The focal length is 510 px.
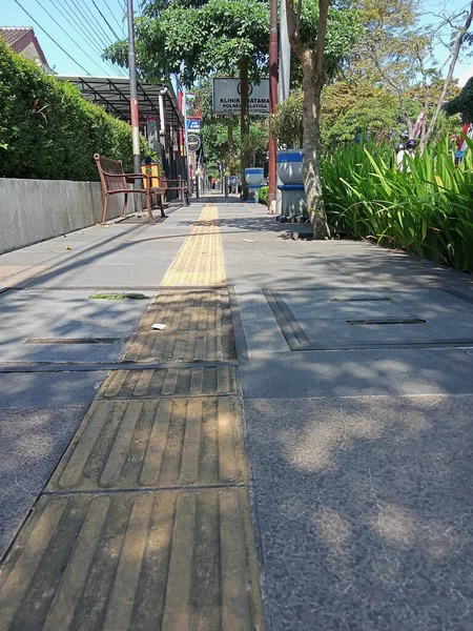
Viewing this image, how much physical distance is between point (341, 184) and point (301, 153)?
2.21 meters

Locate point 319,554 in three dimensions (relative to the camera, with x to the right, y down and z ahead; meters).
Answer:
(0.21, 0.59, 1.28)

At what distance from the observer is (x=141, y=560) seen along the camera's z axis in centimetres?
126

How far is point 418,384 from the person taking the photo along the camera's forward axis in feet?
7.48

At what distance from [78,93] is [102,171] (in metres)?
1.38

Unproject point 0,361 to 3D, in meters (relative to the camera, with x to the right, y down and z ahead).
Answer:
(-1.20, 0.23, 2.61)

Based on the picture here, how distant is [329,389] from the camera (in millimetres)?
2240

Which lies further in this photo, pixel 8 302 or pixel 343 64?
pixel 343 64

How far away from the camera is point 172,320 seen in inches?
132

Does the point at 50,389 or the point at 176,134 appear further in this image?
the point at 176,134

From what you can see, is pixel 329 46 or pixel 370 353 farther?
pixel 329 46

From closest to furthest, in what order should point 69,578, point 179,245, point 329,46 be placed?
point 69,578
point 179,245
point 329,46

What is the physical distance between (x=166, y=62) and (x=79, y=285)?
51.7ft

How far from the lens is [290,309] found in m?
3.53

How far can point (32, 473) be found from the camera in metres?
1.65

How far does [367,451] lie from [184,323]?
5.78ft

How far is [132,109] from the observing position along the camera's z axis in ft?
40.0

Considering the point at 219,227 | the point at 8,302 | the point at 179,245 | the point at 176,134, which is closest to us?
the point at 8,302

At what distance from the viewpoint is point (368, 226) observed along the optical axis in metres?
7.00

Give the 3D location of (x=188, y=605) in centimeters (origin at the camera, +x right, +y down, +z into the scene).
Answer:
(-10, 64, 113)

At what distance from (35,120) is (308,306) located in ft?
18.1

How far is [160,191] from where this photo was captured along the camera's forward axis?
1123 centimetres

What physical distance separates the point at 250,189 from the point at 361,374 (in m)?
24.8
